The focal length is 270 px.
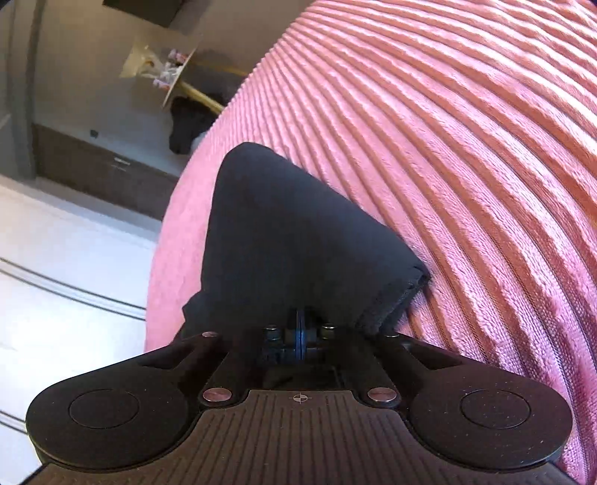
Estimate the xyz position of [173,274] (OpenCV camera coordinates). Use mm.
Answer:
(-231, 44, 464)

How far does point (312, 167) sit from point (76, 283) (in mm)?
1688

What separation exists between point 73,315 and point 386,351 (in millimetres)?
1730

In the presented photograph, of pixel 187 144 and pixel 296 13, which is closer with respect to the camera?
pixel 296 13

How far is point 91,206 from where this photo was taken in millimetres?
2893

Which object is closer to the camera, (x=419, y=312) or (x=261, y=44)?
(x=419, y=312)

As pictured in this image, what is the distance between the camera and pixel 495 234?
0.091 m

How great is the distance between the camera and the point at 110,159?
8.410 ft

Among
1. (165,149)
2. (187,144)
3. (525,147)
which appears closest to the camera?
(525,147)

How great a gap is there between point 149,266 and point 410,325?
178.9cm

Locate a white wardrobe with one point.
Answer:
[56, 269]

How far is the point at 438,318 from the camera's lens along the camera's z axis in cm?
10.3

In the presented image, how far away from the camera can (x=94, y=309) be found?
126.0cm

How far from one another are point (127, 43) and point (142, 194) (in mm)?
2075

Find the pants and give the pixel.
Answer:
(283, 238)

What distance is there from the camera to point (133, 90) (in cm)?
181.7

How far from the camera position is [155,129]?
7.499ft

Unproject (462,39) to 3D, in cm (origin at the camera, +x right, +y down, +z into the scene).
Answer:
(10.1, -13.3, 11.8)

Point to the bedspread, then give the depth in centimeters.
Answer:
(466, 157), 10.8 centimeters

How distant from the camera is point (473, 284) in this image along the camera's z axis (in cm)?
9.4
